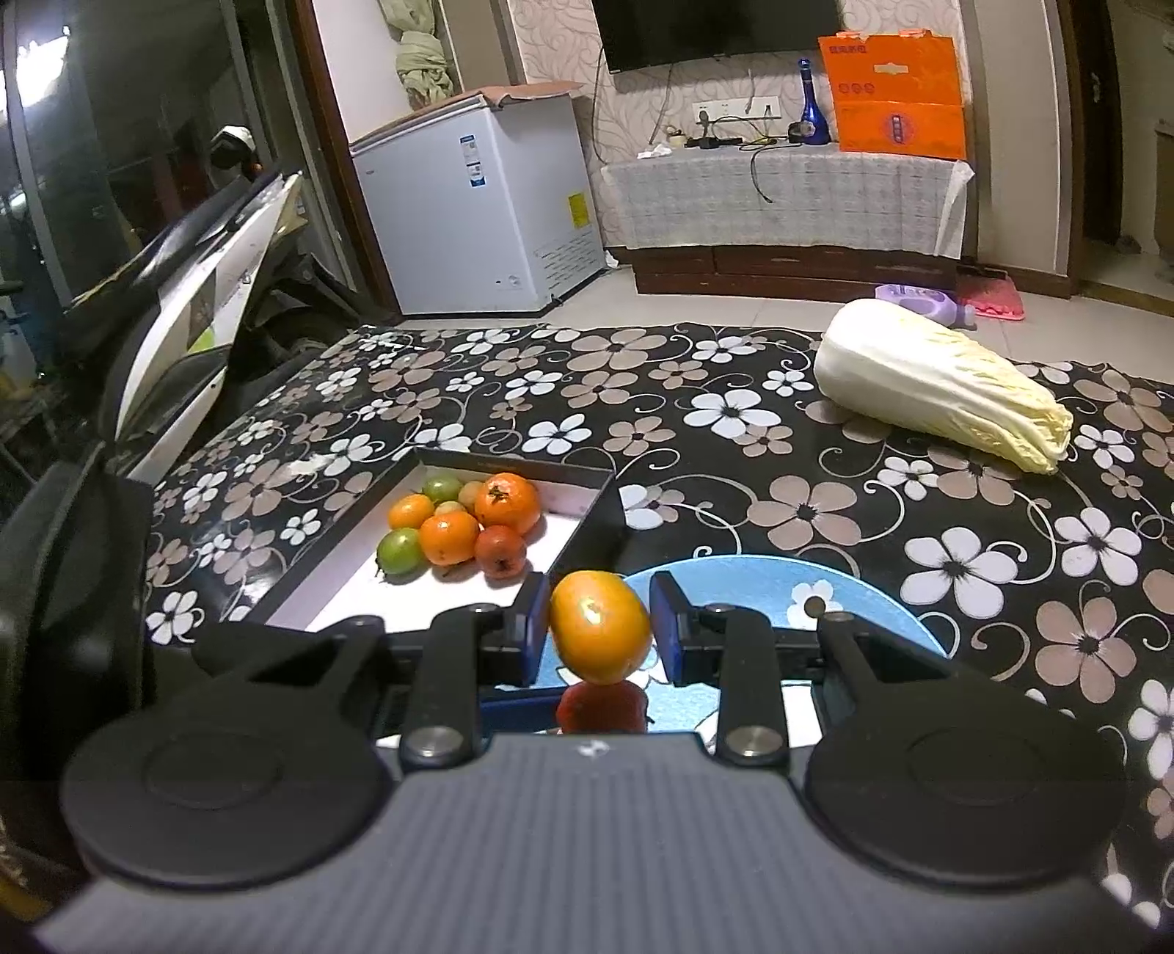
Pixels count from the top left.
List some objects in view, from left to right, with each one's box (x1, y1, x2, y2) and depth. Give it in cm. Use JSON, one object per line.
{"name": "shallow box", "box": [248, 448, 626, 632], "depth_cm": 33.8}
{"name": "white chest freezer", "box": [352, 94, 605, 315], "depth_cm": 180.7}
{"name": "green fruit", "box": [376, 528, 424, 576], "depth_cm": 32.7}
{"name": "green fruit", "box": [422, 474, 463, 505], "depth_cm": 37.8}
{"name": "blue plate", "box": [536, 555, 944, 732], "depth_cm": 24.7}
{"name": "black television", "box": [592, 0, 841, 73], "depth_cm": 163.9}
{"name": "white power strip", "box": [693, 96, 784, 124], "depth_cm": 166.1}
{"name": "blue glass bottle", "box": [799, 58, 831, 145], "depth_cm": 147.1}
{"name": "orange paper bag", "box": [820, 30, 967, 159], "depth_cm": 110.1}
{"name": "purple plastic bottle", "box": [875, 284, 977, 329], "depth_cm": 131.2}

